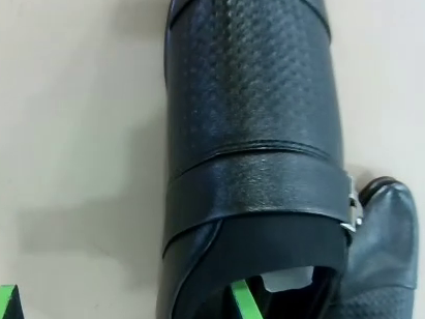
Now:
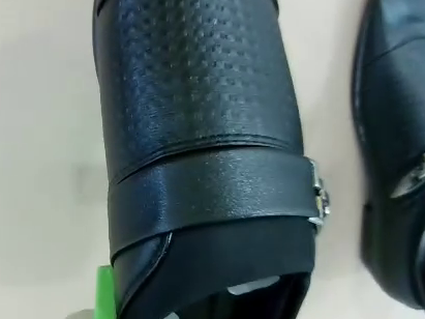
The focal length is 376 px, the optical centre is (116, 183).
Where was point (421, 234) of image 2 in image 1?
out of view
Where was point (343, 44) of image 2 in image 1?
hidden
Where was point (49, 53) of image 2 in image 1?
out of view
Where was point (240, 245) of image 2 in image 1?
on the gripper
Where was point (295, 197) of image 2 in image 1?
on the gripper
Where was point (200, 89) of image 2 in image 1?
moved
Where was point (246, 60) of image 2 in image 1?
moved
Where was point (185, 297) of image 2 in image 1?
on the gripper
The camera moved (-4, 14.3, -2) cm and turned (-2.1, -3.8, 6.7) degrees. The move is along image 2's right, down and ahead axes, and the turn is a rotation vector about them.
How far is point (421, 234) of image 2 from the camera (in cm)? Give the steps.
Same point in image 1: out of view, so can't triangulate
Depth by eye ≈ 19.7 cm
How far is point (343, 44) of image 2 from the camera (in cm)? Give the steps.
Same point in image 1: hidden, so can't triangulate
Depth by eye ≈ 23.6 cm
